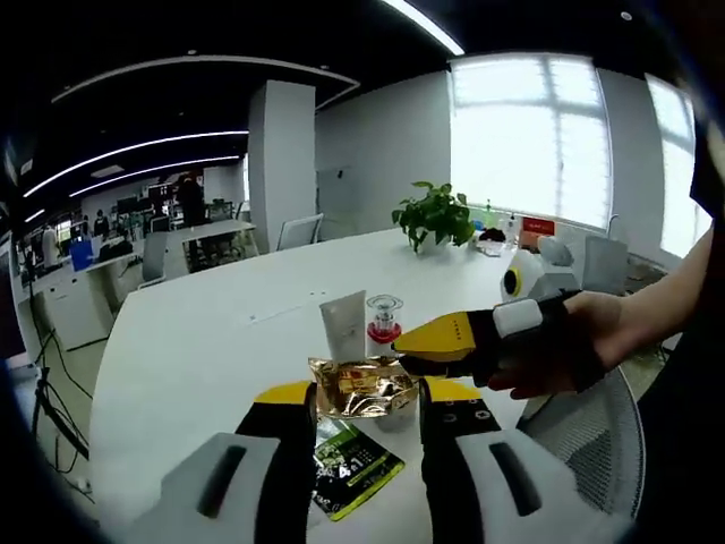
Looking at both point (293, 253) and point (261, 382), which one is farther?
point (293, 253)

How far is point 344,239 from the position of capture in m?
1.407

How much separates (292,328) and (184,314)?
0.377 metres

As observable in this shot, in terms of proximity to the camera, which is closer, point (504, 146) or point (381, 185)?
point (504, 146)

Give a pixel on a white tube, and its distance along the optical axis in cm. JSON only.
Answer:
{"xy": [344, 323], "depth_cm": 26.6}

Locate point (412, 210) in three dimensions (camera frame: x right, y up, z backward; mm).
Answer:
(201, 271, -1036)

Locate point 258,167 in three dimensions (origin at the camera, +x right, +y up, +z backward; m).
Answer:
(-1.377, 1.308, -2.600)

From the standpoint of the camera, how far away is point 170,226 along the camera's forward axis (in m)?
3.058

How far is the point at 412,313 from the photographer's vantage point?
1.956ft

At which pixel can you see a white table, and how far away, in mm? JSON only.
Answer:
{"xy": [204, 340], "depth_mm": 456}

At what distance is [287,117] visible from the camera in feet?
8.097

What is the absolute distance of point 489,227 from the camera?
5.061ft

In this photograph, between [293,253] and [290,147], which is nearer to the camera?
[293,253]

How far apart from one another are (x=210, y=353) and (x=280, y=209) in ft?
8.836

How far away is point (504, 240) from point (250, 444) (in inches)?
63.59

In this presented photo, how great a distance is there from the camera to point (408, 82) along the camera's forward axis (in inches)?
92.28

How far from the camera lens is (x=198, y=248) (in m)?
3.112

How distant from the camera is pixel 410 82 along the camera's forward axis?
2323 mm

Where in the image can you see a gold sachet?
[360, 385]

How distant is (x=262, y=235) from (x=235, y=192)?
398.5 cm

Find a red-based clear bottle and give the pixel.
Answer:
[384, 316]
